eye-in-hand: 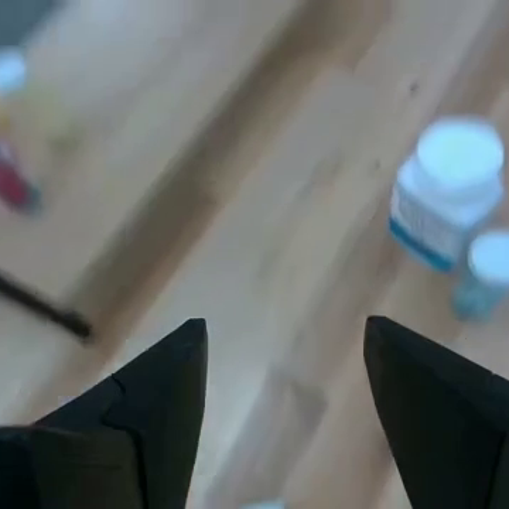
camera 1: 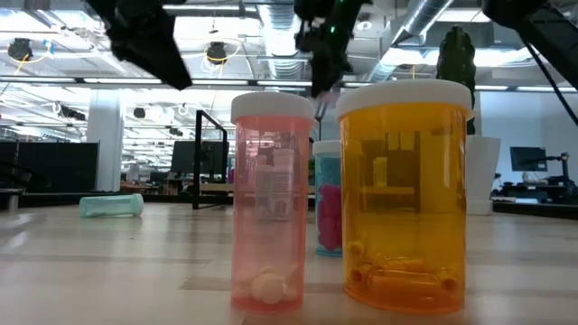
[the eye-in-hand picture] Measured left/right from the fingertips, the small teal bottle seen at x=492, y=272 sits 106 mm right.
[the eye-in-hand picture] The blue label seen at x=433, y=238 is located 176 mm from the end effector's fingertips.
